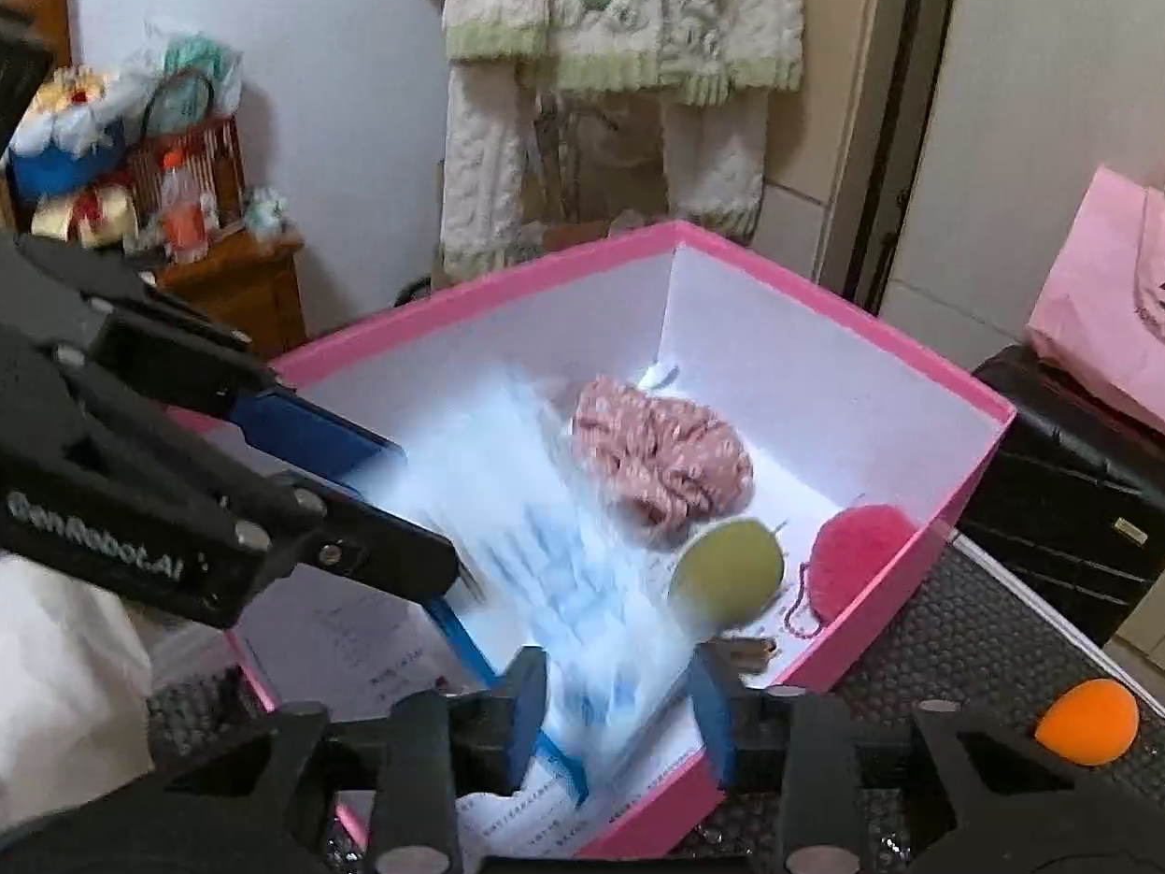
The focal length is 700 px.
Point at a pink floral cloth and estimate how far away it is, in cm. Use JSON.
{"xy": [664, 457], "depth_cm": 32.1}
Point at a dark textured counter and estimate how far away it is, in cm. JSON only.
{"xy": [981, 635], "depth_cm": 31.6}
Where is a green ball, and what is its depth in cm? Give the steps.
Pixel: (726, 573)
Edge pixels: (701, 532), (752, 621)
Apparent span = sqrt((752 - 701)**2 + (621 - 532)**2) = 103 px
Real span ~ 4.5 cm
Depth = focal length * real span / apparent span = 700 * 4.5 / 103 = 30.6 cm
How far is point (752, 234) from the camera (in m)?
1.227
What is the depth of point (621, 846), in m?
0.150
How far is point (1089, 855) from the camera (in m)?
0.047
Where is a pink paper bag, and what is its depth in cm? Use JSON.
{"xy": [1162, 340], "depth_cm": 62.4}
